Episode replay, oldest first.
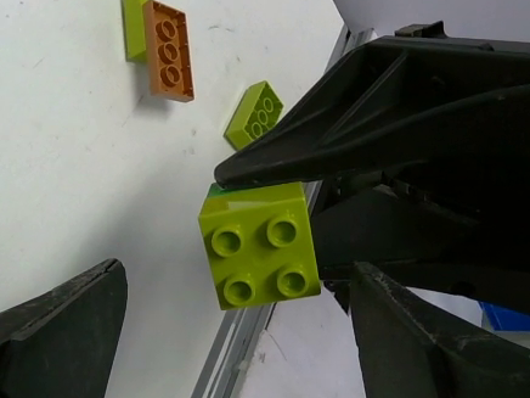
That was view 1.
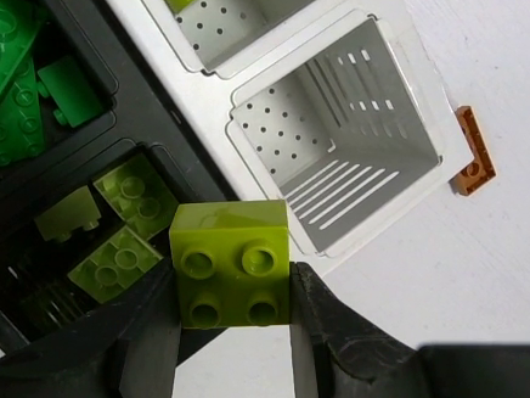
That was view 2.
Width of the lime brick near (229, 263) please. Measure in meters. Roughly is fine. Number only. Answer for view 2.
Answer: 0.03
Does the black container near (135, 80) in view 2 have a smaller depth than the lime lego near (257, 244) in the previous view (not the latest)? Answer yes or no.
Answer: no
